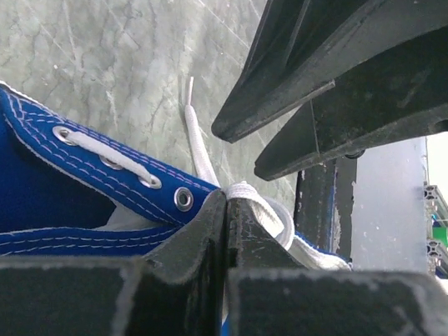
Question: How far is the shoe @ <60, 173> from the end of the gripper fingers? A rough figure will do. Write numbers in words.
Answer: Six centimetres

